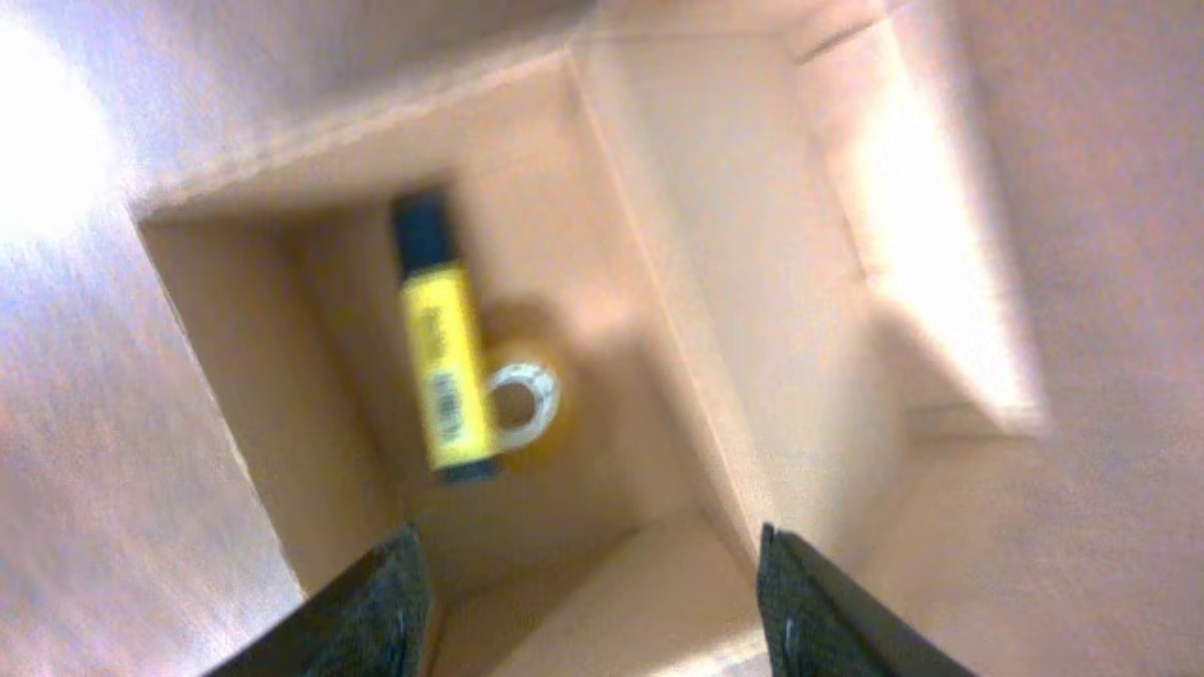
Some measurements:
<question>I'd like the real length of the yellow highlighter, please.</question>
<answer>12.5 centimeters</answer>
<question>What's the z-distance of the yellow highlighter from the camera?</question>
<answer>25.2 centimeters</answer>
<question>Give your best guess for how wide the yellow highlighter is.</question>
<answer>2.9 centimeters</answer>
